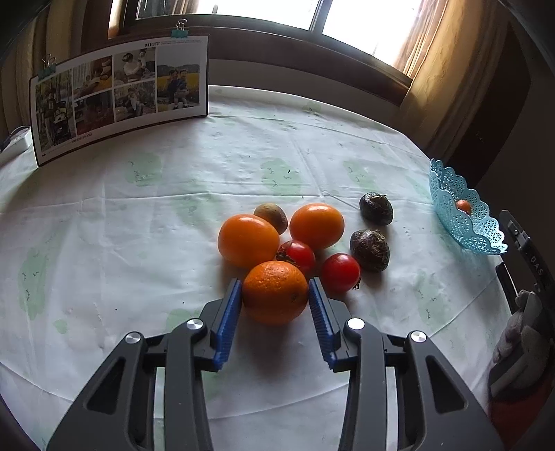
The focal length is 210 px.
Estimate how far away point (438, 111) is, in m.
0.601
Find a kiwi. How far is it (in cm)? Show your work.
Position in the image: (270, 212)
Edge pixels: (259, 205), (287, 226)
Span in the image = sqrt((287 - 259)**2 + (226 - 205)**2) = 35 px
Physical span ~ 2.7 cm
Distance from the camera = focal length * physical span / span in the image = 210 * 2.7 / 35 = 16.2 cm
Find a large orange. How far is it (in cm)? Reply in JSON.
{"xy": [274, 287], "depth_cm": 10.8}
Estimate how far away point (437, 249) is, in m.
0.221
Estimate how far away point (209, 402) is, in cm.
8.7
